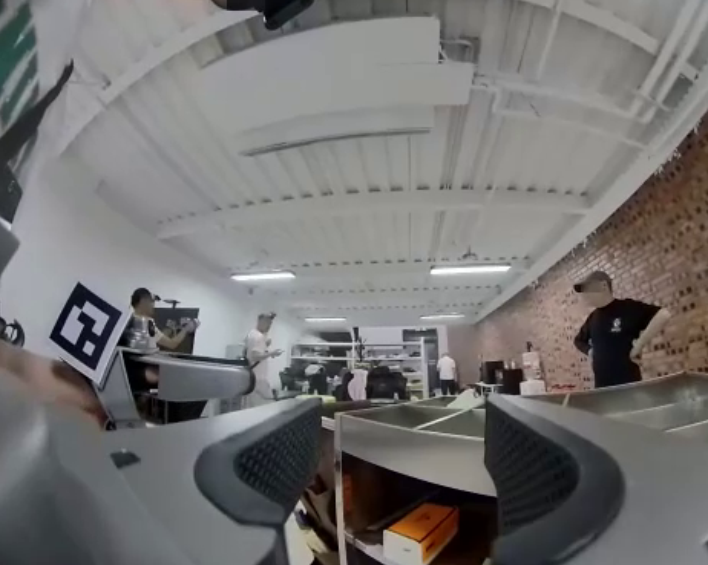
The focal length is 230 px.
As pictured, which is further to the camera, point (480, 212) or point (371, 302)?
point (371, 302)

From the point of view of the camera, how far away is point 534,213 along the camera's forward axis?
224.7cm

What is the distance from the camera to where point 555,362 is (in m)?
2.445

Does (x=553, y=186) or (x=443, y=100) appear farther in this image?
(x=553, y=186)

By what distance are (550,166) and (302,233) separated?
10.154 feet

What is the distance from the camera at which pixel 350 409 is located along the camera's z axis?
809 millimetres

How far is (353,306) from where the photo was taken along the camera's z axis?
4.601 meters

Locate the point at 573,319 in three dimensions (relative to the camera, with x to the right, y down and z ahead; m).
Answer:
(2.768, 0.502, 2.117)

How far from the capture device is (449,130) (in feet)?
5.074

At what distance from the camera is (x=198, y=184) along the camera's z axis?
2346 millimetres

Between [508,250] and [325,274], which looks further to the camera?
[325,274]

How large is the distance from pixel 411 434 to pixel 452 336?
470.2cm

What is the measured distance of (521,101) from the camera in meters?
1.050

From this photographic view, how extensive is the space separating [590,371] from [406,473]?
120.40 inches

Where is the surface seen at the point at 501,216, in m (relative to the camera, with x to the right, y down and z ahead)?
(1.806, -0.831, 2.417)

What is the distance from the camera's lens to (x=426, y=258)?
3677 millimetres

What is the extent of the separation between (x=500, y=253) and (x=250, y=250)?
13.440ft
